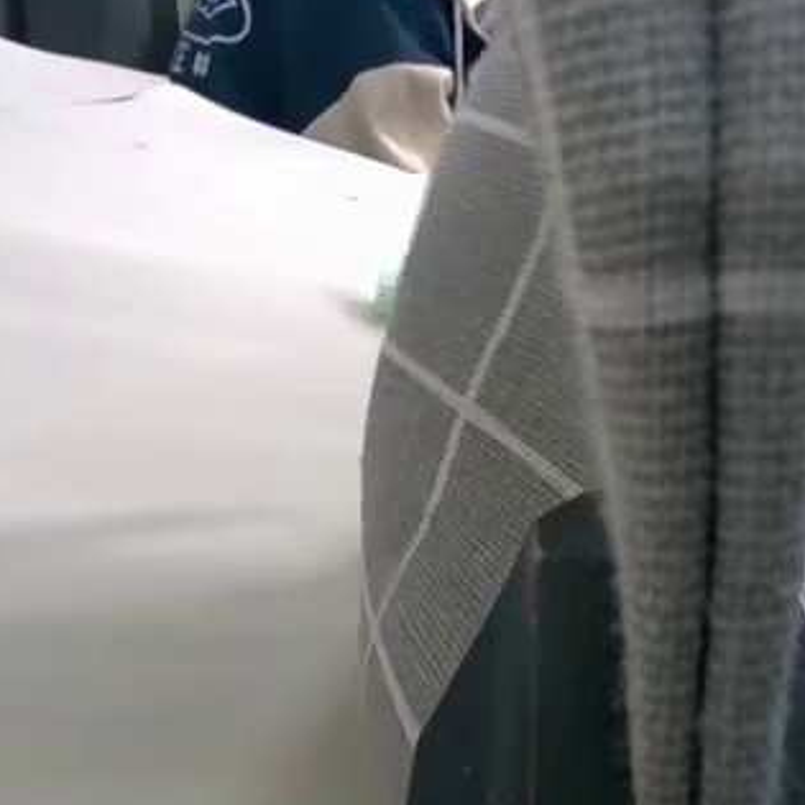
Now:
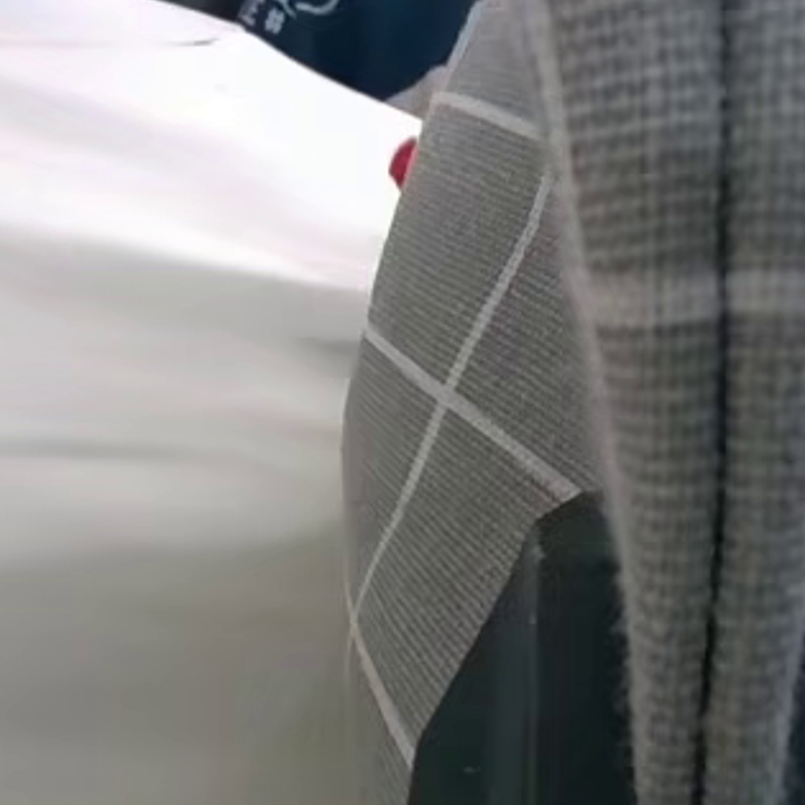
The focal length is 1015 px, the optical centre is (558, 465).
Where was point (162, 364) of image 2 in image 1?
[83, 479]
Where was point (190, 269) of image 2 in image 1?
[116, 355]
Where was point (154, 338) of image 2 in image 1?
[73, 447]
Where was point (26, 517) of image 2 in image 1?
out of view
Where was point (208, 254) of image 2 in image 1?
[137, 334]
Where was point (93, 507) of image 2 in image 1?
out of view
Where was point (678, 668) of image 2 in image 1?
on the gripper
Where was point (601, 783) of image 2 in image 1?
on the gripper
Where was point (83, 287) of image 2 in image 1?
out of view
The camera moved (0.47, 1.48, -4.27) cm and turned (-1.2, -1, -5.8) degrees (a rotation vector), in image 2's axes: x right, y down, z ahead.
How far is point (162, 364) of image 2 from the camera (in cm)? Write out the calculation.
Match in image 1: (83, 479)
Lens distortion: small
With the camera's turn undone = (83, 479) rotated by (1.2, 1, 5.8) degrees = (106, 411)
Shift in x = 106 - 162 = -56 px
Pixels from centre = 106 - 558 = -452 px
Depth = (focal length * move right - pixels from centre * move ahead) / shift = (1015 * 0.47 - (-452) * (-4.27)) / (-56) = (477.05 - 1930.04) / (-56) = -1452.99 / (-56) = 25.9 cm
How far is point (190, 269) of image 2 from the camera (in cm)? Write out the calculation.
Match in image 1: (116, 355)
Lens distortion: small
With the camera's turn undone = (116, 355) rotated by (1.2, 1, 5.8) degrees = (150, 291)
Shift in x = 150 - 190 = -40 px
Pixels from centre = 150 - 558 = -408 px
Depth = (focal length * move right - pixels from centre * move ahead) / shift = (1015 * 0.47 - (-408) * (-4.27)) / (-40) = (477.05 - 1742.16) / (-40) = -1265.11 / (-40) = 31.6 cm
